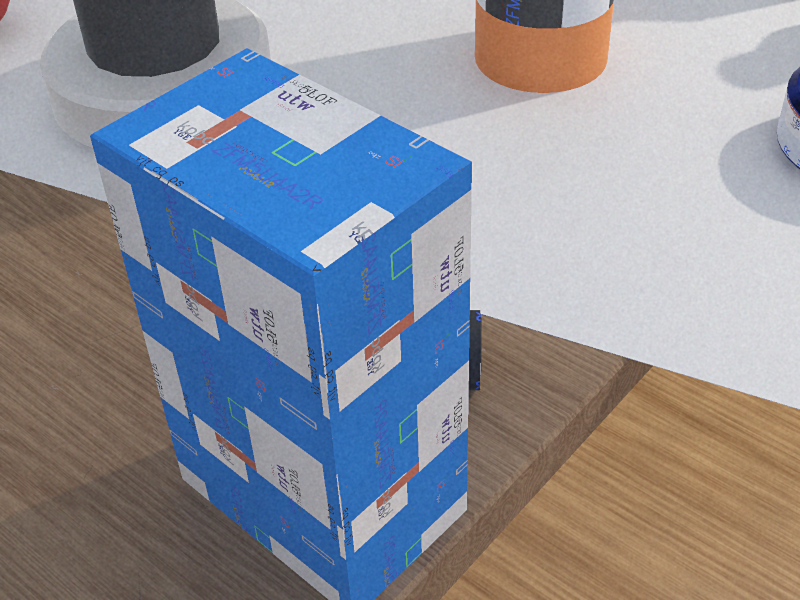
[request] How far does the camera sit from the point at <57, 581>? A rough figure will do.
[reply] About 16 in
[request] Find the depth of the box located at <302, 313>. A rough figure will do.
[reply] About 12 in
[request] What margin of depth does the point at <145, 298> have over the point at <313, 360>? A rough figure will do.
[reply] About 2 in
[request] Which one is more in the foreground, the point at <516, 523> or the point at <289, 340>?
[reply] The point at <289, 340>
[request] distance from camera to the point at <591, 469>? A rough figure will do.
[reply] About 51 in
